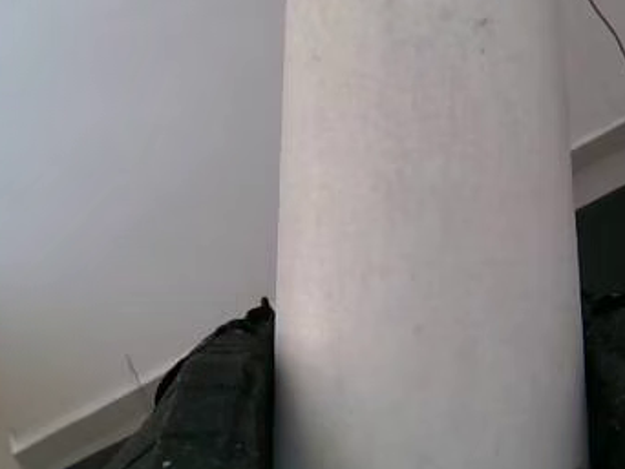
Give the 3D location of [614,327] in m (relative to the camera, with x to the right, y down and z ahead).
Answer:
(0.033, 0.010, 0.078)

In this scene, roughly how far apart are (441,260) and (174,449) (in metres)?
0.03

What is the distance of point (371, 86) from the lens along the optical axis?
0.250ft

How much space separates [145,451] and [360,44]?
4.5 cm

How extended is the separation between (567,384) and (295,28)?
4.9 cm

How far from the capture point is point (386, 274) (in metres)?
0.07

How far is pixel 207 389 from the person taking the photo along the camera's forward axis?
2.95 inches

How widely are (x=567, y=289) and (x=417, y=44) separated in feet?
0.10

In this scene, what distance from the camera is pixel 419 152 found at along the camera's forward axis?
74 millimetres

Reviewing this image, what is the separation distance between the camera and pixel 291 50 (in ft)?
0.28

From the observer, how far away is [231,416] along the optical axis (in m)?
0.07

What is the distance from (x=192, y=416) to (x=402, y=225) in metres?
0.03

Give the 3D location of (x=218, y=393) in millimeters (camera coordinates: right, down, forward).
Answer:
(-9, 16, 74)

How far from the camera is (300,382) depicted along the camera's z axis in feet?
0.26

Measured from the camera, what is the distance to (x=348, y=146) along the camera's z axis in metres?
0.08

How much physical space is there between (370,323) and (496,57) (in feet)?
0.10

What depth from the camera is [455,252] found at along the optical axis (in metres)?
0.07

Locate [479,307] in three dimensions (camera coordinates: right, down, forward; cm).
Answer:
(1.7, 0.7, 7.3)
